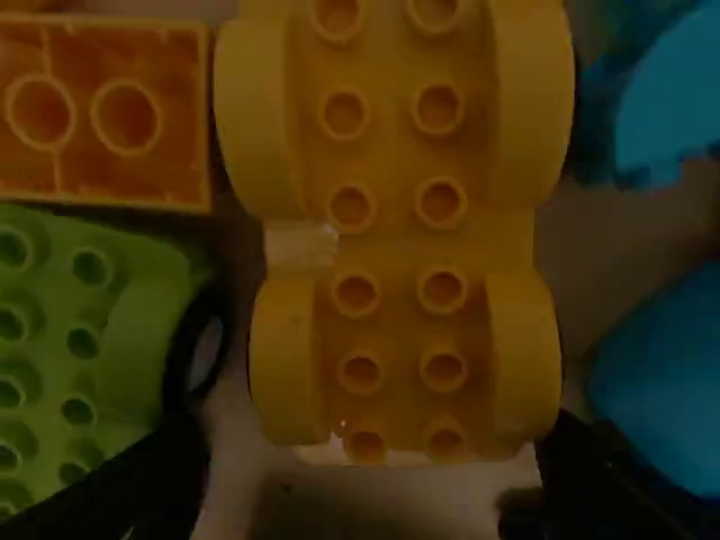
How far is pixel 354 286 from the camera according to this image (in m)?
0.077

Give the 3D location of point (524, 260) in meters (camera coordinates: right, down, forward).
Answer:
(0.027, -0.002, 0.076)

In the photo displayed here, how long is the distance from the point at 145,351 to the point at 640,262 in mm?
107

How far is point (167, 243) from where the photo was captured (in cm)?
8.3

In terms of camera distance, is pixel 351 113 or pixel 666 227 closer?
pixel 351 113

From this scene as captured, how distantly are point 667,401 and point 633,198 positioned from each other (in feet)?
0.144

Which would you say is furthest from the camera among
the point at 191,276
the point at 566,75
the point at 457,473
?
the point at 457,473

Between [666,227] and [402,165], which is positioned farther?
[666,227]

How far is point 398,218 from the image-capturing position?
0.075 m

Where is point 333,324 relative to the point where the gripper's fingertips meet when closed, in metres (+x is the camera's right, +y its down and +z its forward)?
(-0.007, -0.025, -0.016)

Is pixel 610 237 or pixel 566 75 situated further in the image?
pixel 610 237

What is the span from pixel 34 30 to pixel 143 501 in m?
0.079

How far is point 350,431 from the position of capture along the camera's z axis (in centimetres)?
8.2

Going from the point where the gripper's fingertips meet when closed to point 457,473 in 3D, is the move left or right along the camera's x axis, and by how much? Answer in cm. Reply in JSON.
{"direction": "right", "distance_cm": 2.3}

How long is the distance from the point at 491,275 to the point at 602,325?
47 millimetres

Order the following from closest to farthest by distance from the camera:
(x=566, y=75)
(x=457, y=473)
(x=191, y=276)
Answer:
(x=566, y=75) < (x=191, y=276) < (x=457, y=473)

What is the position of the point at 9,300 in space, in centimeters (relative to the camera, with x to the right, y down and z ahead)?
(-6.9, 0.5, 8.3)

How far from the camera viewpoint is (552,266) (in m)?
0.103

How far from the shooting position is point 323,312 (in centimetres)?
7.8

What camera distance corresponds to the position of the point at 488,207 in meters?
0.074

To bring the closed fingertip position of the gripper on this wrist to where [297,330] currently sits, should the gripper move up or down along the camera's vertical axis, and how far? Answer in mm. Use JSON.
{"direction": "up", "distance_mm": 25}

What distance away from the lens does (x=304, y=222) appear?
0.075 meters

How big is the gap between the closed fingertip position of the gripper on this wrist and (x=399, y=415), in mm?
16

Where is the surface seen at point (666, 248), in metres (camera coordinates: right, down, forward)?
(0.068, -0.006, 0.100)

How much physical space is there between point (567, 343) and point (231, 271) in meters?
0.082

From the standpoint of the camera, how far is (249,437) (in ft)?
0.383

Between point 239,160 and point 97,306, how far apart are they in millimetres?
44
